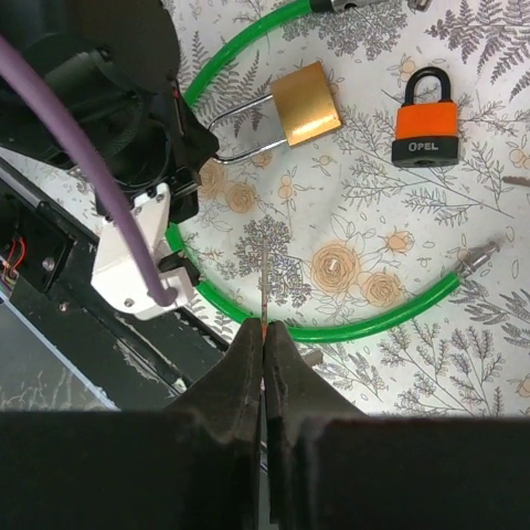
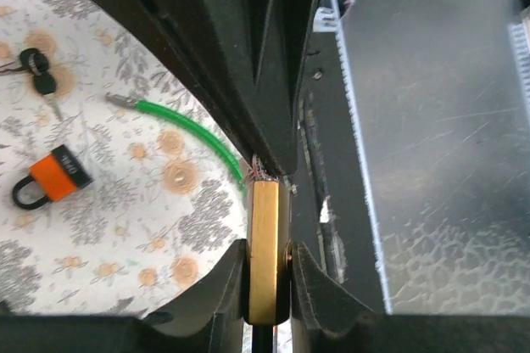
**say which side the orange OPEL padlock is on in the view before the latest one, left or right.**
right

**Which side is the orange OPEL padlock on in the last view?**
left

